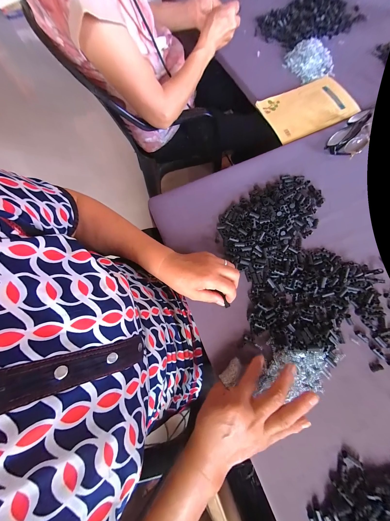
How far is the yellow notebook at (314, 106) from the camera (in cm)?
43.7
